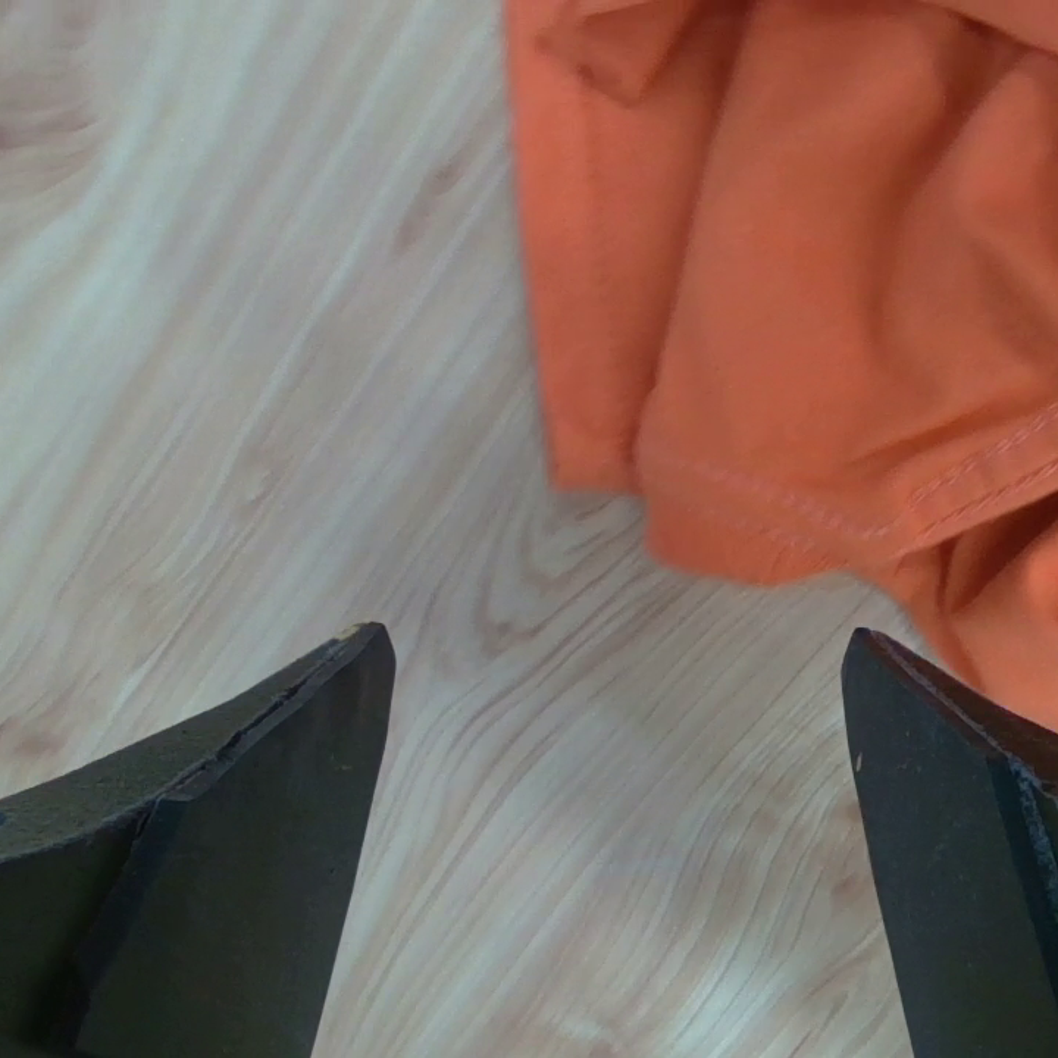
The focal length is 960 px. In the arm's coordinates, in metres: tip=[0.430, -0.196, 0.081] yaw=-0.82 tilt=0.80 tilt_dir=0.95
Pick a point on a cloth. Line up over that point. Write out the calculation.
Cloth: at (1042, 288)
Spot straight below the gripper: (683, 592)
Gap right in the image ≈ 0.064 m
Gap up in the image ≈ 0.060 m
Image right, in the arm's axes = (cos(yaw), sin(yaw)) = (cos(-0.82), sin(-0.82)) = (0.682, -0.731)
Image up, in the arm's axes = (-sin(yaw), cos(yaw)) = (0.731, 0.682)
Move = gap right · image right + gap up · image up = 0.064 · (0.682, -0.731) + 0.060 · (0.731, 0.682) = (0.088, -0.006) m
Goal = tip + move = (0.430, -0.196) + (0.088, -0.006) = (0.518, -0.202) m
Distance to move = √(0.088² + (-0.006)²) = 0.088 m
Lined up to begin with (within 0.02 m)? 0.088 ≥ 0.02, so no
